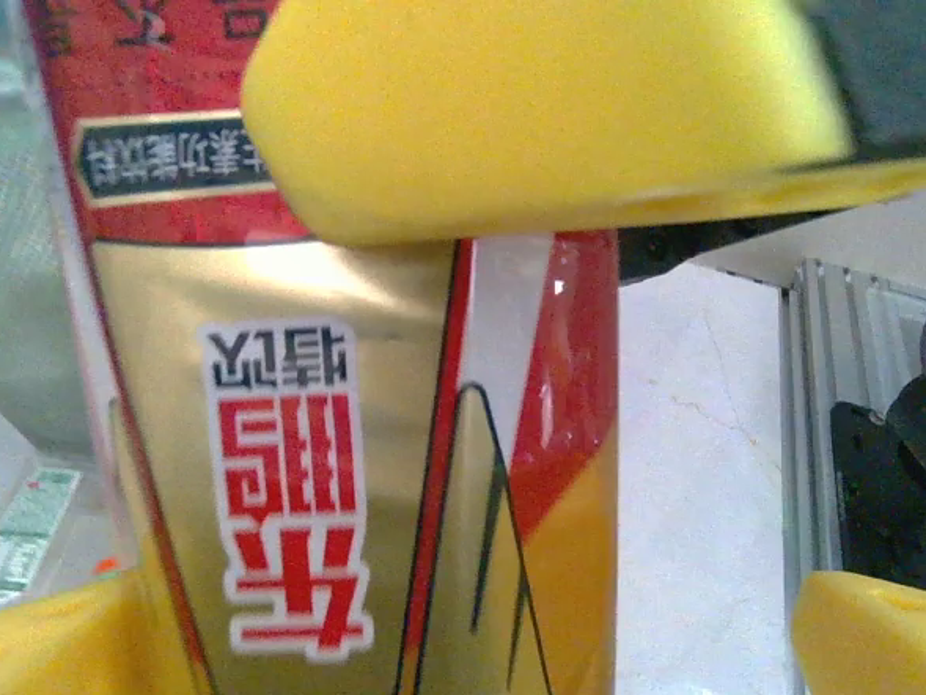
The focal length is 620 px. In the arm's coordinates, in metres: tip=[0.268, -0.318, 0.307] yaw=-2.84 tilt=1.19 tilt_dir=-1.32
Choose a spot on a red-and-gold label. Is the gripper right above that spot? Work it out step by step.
Red-and-gold label: pixel (365, 474)
Spot straight below the gripper: (484, 606)
Gap right in the picture ≈ -0.017 m
Gap up in the picture ≈ 0.000 m
Picture right, in the arm's axes = (cos(yaw), sin(yaw)) = (cos(-2.84), sin(-2.84)) = (-0.955, -0.297)
Picture up, in the arm's axes = (-sin(yaw), cos(yaw)) = (0.297, -0.955)
Move = gap right · picture right + gap up · picture up = -0.017 · (-0.955, -0.297) + 0.000 · (0.297, -0.955) = (0.016, 0.005) m
New position = tip + move = (0.268, -0.318) + (0.016, 0.005) = (0.284, -0.313) m
Length of the move = √(0.016² + 0.005²) = 0.017 m
Lined up (within 0.02 m)? 0.017 < 0.02, so yes
